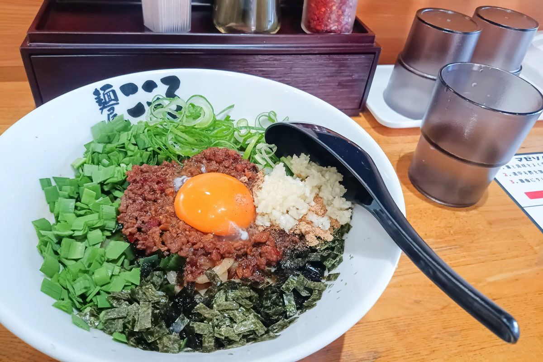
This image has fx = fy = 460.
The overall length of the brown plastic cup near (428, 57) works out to 4 inches.
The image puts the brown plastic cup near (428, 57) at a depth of 15 inches.
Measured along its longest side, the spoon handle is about 4 inches.
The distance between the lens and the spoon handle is 8 inches.
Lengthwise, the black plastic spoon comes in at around 7 inches.
